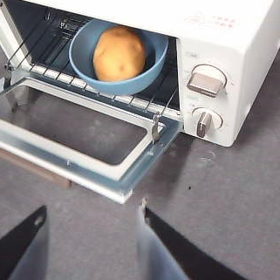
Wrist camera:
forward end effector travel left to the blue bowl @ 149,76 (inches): 13
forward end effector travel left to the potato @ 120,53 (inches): 14
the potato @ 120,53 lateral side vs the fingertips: right
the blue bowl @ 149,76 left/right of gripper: right
